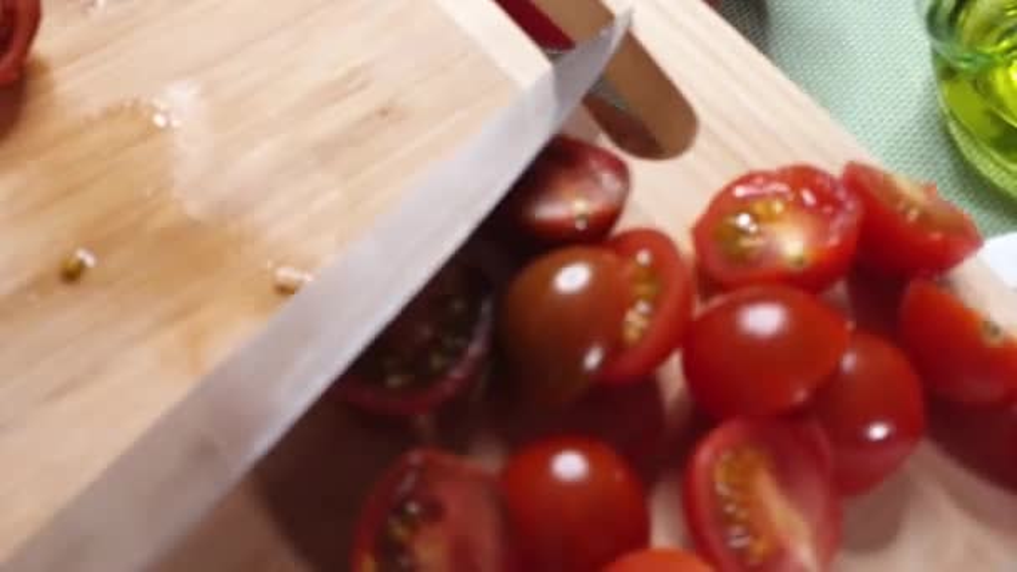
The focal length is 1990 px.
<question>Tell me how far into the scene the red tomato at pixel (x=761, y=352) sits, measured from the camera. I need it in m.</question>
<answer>0.36 meters</answer>
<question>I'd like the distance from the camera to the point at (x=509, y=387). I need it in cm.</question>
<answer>37 centimeters</answer>
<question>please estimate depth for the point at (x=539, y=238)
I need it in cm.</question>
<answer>38 centimeters</answer>
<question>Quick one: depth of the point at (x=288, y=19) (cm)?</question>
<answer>41 centimeters</answer>
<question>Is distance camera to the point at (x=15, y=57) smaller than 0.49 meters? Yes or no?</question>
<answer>yes</answer>
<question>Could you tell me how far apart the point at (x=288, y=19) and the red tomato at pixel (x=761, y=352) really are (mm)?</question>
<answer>121 millimeters</answer>
